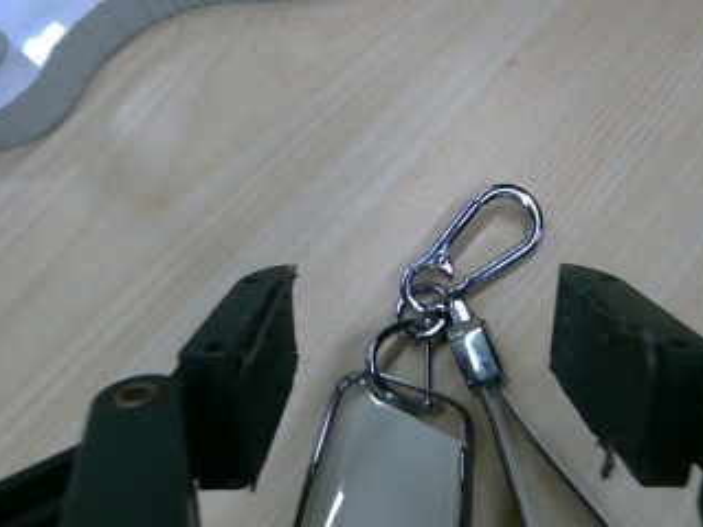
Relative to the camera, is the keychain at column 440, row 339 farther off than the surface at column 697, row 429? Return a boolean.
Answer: True
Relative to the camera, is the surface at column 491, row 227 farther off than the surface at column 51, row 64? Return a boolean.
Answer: False
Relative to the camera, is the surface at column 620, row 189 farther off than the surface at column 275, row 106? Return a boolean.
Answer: False
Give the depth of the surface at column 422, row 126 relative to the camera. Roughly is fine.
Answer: I'd estimate 6 inches.
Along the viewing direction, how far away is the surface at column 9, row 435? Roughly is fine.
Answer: It's 6 inches away.
